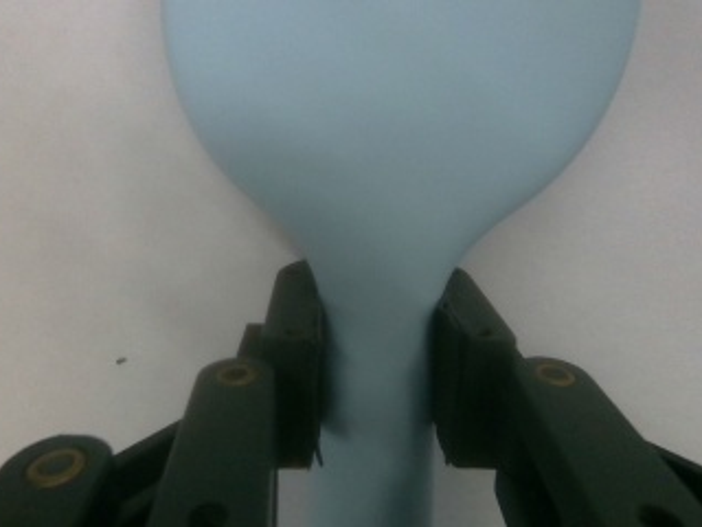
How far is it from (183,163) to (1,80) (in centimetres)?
4.7

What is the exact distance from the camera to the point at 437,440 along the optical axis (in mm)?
92

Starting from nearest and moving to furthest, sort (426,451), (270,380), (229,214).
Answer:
(270,380), (426,451), (229,214)

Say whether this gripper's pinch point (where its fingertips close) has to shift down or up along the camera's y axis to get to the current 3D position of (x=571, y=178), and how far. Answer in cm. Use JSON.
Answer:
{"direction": "up", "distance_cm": 2.5}

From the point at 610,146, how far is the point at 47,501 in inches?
4.64

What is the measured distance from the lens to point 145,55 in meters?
0.106

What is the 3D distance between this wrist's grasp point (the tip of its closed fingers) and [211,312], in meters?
0.037

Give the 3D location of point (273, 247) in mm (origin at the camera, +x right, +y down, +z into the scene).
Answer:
(-18, -4, 111)

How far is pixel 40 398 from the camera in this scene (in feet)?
0.382

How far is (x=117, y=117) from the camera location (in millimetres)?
108

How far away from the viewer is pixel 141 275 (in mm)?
112

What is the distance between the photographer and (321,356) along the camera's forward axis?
80 millimetres

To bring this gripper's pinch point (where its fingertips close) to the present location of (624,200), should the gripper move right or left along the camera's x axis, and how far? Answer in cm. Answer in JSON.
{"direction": "right", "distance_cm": 5.8}

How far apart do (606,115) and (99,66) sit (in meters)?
0.114

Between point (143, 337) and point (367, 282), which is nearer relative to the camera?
point (367, 282)

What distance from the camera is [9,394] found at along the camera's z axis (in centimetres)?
11.6

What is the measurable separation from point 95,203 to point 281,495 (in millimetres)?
78

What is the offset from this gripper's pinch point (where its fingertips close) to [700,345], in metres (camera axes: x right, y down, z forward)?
(0.077, 0.012, 0.000)

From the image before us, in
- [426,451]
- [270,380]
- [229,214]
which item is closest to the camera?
[270,380]

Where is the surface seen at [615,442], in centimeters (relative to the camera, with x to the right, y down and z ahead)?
(3.0, 2.0, 5.6)

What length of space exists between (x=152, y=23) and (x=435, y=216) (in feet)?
0.257

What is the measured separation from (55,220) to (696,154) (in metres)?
0.147

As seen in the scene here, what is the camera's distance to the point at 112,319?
0.373ft

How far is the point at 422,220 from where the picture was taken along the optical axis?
3.16 inches

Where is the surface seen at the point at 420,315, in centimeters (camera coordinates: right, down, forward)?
(1.2, 0.9, 8.4)

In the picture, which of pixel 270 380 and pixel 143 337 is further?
pixel 143 337

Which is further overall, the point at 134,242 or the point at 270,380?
the point at 134,242
